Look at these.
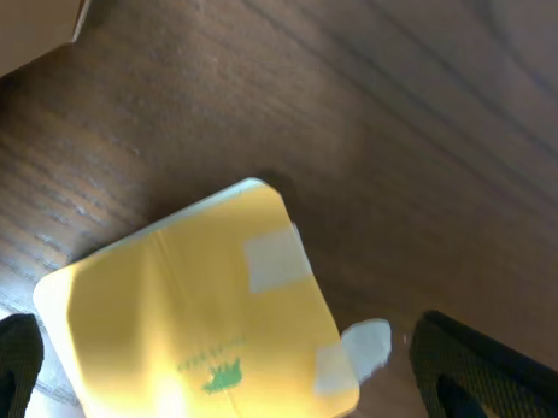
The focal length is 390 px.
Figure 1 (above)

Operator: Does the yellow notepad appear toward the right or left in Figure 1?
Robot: left
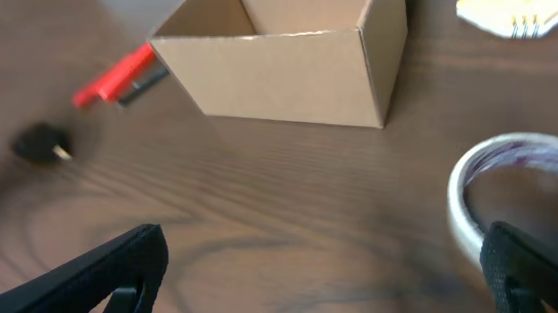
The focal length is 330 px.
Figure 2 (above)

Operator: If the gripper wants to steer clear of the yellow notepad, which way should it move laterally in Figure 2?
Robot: left
